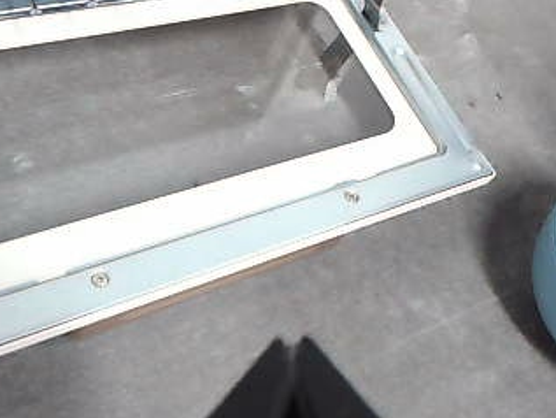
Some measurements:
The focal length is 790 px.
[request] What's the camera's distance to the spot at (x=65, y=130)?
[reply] The spot at (x=65, y=130) sits 38.4 cm from the camera.
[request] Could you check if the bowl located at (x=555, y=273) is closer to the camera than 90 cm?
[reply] Yes.
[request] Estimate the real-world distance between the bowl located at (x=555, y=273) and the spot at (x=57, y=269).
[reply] Going straight from the bowl located at (x=555, y=273) to the spot at (x=57, y=269) covers 23.2 cm.
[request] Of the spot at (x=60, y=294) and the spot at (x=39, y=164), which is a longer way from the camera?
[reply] Of the spot at (x=60, y=294) and the spot at (x=39, y=164), the camera is farther from the spot at (x=39, y=164).
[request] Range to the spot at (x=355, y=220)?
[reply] Relative to the camera, the spot at (x=355, y=220) sits at a depth of 35.8 cm.
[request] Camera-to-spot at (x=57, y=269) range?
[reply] The camera sees the spot at (x=57, y=269) at a depth of 30.3 cm.
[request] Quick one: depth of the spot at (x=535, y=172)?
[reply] The spot at (x=535, y=172) lies at roughly 48.1 cm from the camera.
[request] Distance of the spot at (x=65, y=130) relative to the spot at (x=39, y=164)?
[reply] The straight-line distance between the spot at (x=39, y=164) and the spot at (x=65, y=130) is 2.3 cm.
